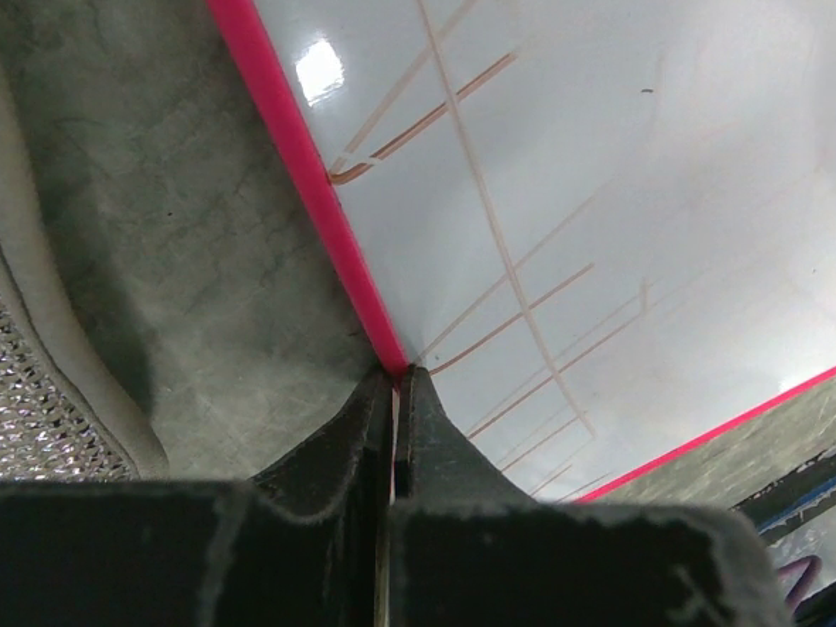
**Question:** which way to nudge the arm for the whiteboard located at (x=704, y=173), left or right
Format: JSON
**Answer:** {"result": "right"}

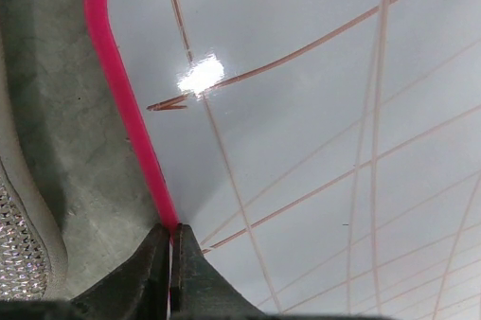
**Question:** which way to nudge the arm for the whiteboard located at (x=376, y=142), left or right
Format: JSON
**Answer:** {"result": "right"}

